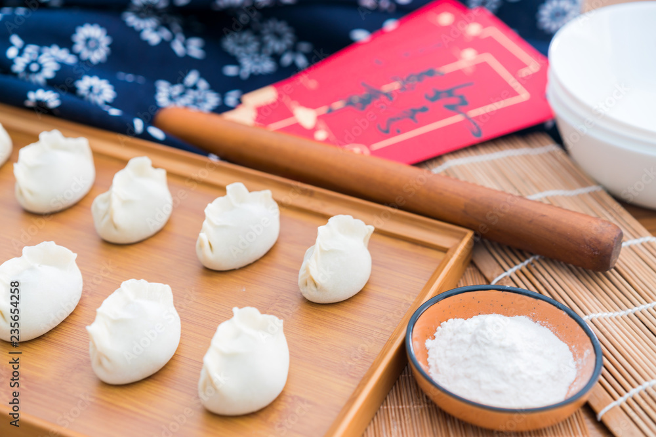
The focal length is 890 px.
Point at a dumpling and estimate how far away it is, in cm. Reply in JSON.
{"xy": [244, 364], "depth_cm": 39.5}
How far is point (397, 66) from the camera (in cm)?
64.4
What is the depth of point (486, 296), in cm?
43.5
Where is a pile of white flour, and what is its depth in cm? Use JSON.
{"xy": [500, 361], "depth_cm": 39.7}
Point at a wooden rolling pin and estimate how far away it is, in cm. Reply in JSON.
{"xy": [404, 189], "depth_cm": 51.0}
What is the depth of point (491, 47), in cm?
64.5
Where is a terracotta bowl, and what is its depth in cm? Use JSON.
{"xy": [504, 307], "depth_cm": 43.5}
